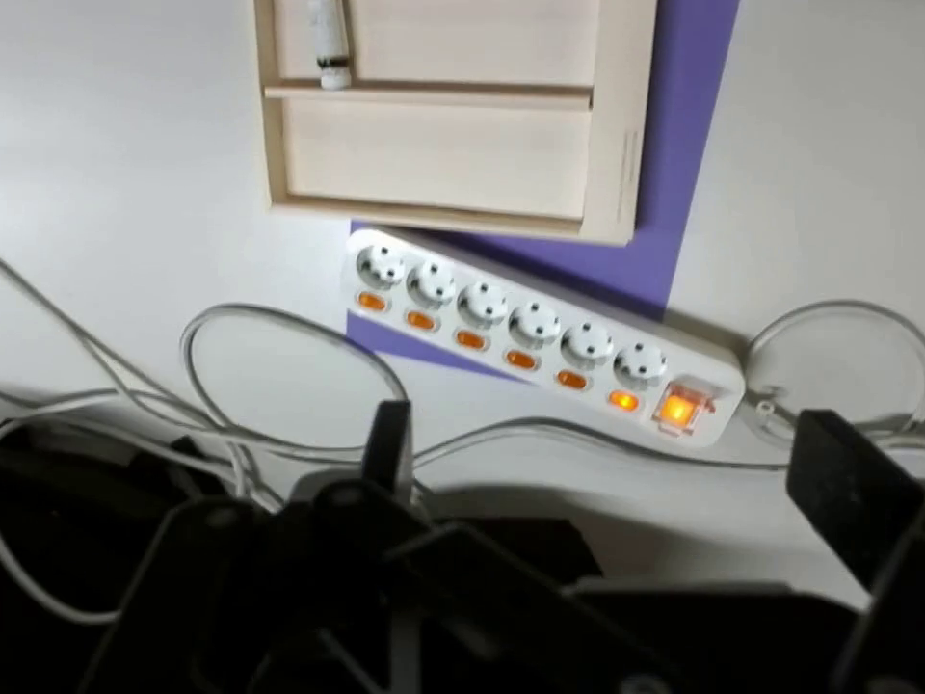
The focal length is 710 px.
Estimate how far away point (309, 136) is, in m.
0.55
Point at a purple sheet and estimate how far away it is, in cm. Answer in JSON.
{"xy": [625, 273], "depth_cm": 53.6}
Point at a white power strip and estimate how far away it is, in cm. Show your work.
Position in the image: (643, 372)
Edge pixels: (344, 262), (736, 408)
Apparent size = sqrt((736 - 344)^2 + (408 - 262)^2) = 418 px
True size: about 31.3 cm
Distance from the camera = focal length * true size / apparent size = 710 * 31.3 / 418 = 53.2 cm
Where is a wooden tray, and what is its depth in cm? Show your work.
Position in the image: (480, 133)
Edge pixels: (264, 121), (644, 121)
Apparent size = 644 - 264 = 380 px
True size: about 28.4 cm
Distance from the camera = focal length * true size / apparent size = 710 * 28.4 / 380 = 53.1 cm
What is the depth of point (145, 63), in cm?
55.9
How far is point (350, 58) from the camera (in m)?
0.52
